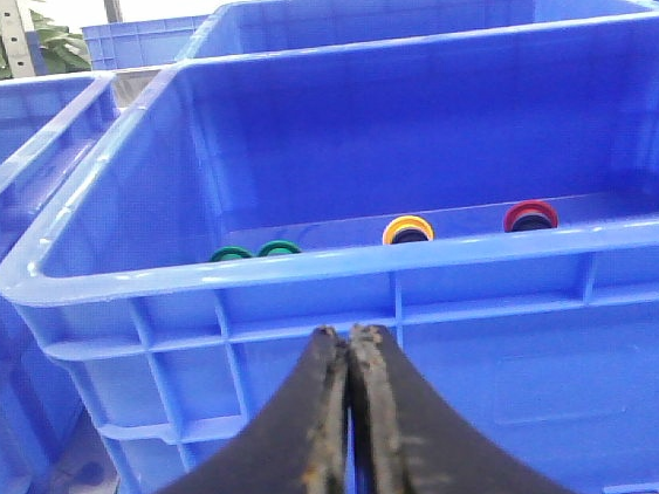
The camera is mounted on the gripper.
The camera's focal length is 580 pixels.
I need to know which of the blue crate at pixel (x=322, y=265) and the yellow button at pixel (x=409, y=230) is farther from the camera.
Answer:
The yellow button.
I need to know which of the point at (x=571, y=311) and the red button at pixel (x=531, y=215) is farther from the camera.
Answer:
The red button at pixel (x=531, y=215).
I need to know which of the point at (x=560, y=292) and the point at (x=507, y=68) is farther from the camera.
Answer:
The point at (x=507, y=68).
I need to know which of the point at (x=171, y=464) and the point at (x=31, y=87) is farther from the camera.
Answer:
The point at (x=31, y=87).
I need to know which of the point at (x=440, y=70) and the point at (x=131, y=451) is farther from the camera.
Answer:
The point at (x=440, y=70).
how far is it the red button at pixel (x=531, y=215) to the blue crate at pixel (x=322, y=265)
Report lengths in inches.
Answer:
10.3 inches.
